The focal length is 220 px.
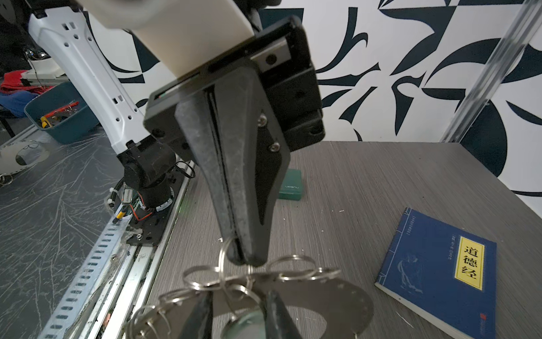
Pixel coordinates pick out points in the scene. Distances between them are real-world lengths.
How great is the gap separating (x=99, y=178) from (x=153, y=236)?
239 millimetres

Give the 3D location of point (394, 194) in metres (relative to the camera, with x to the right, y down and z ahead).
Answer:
(0.260, 0.052, 0.525)

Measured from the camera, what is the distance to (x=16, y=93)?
97.2 cm

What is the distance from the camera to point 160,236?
384 mm

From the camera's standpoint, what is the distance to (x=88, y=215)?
0.407 metres

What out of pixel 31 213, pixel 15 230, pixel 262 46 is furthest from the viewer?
pixel 31 213

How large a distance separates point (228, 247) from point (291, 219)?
0.373 m

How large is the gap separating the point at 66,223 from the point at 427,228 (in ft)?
2.237

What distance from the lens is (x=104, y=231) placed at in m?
0.385

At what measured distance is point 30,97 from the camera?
0.986 meters

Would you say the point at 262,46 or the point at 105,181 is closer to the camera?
the point at 262,46

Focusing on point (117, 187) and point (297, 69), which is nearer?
point (297, 69)

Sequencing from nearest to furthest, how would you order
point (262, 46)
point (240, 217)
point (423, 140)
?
point (240, 217)
point (262, 46)
point (423, 140)

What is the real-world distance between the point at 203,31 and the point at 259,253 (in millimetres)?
101

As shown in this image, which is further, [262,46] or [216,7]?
[262,46]

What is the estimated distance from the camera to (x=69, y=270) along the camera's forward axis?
326mm

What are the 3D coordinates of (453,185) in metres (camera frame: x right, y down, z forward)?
(0.400, 0.034, 0.562)

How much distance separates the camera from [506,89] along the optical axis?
622 millimetres

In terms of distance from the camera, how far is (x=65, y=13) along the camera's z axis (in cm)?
27.5

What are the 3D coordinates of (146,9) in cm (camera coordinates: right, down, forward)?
(-4.4, -5.3, 7.4)

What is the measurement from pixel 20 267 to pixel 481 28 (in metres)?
1.036

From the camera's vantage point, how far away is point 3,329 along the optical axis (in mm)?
257

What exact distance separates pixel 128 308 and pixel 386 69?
0.743 m
